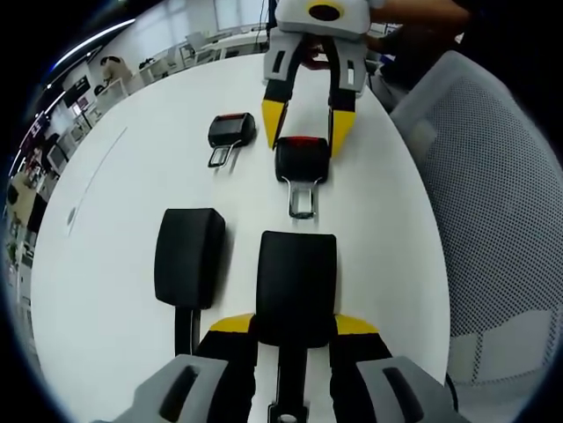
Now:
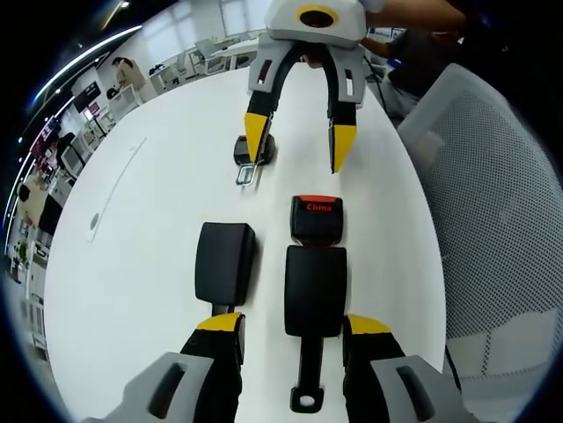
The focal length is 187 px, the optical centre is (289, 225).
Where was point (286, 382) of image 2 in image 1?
[262, 398]
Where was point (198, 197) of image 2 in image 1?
[169, 183]
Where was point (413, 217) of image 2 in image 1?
[411, 206]
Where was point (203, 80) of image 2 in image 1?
[190, 70]
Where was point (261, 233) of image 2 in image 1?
[233, 220]
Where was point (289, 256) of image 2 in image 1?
[265, 245]
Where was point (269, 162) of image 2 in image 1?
[247, 144]
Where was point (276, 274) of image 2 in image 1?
[249, 270]
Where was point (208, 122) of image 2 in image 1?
[189, 107]
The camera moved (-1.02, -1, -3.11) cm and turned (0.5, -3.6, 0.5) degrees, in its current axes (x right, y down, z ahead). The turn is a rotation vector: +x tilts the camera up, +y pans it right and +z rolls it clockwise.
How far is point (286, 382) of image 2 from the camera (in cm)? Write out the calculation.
Match in image 1: (262, 398)
Lens distortion: too large to triangulate
Estimated depth: about 12.7 cm
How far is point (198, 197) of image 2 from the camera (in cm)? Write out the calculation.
Match in image 1: (169, 183)
Lens distortion: too large to triangulate
Estimated depth: about 22.2 cm
